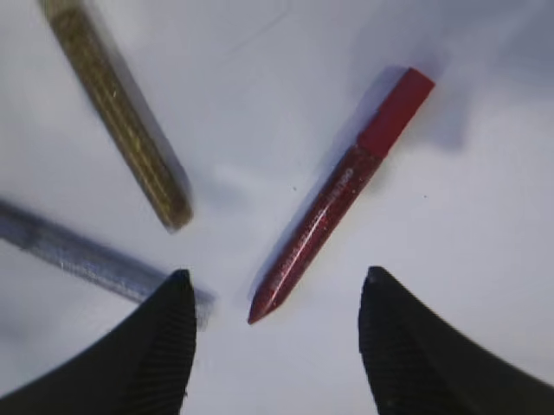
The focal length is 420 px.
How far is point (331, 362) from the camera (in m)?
0.215
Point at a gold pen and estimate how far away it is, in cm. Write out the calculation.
Location: (72, 26)
Endpoints: (102, 118), (131, 103)
Span in the image = sqrt((131 - 102)^2 + (118 - 103)^2) = 33 px
Real span: about 1.4 cm
Distance from the camera = focal length * real span / span in the image = 420 * 1.4 / 33 = 17.8 cm
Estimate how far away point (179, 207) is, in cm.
19.4
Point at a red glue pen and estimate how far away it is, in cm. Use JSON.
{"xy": [362, 159], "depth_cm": 16.3}
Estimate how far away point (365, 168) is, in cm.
16.5
